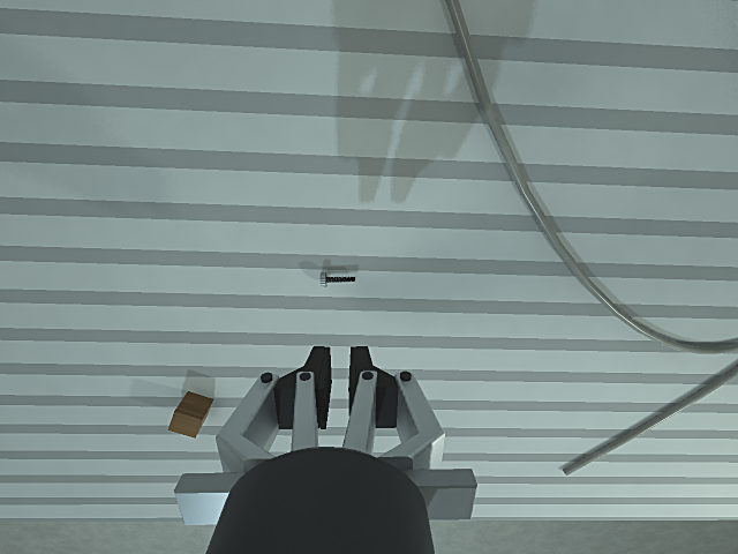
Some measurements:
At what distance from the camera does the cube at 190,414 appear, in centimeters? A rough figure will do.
23 centimetres
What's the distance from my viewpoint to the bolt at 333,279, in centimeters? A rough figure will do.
20 centimetres
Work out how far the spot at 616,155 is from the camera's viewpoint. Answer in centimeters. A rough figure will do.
18 centimetres
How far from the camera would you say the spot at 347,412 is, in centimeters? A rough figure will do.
26 centimetres
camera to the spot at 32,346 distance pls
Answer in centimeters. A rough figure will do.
22 centimetres
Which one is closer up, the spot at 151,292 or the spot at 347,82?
the spot at 347,82
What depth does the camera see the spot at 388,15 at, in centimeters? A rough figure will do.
16 centimetres
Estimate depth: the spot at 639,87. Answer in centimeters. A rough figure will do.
17 centimetres
